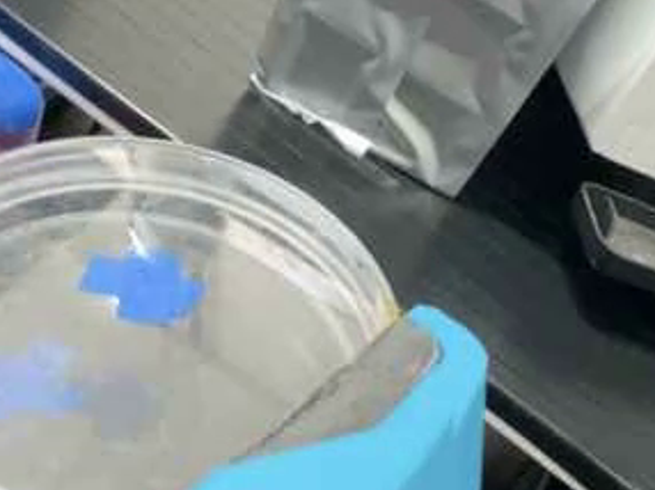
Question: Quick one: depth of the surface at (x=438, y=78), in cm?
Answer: 33.7 cm

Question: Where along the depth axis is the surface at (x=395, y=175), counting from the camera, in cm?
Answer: 35.8 cm

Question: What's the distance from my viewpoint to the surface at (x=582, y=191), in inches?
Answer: 13.4 in

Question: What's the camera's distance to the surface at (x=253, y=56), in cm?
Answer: 38.4 cm

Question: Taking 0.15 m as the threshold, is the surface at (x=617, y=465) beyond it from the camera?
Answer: yes

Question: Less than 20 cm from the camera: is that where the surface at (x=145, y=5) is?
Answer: no

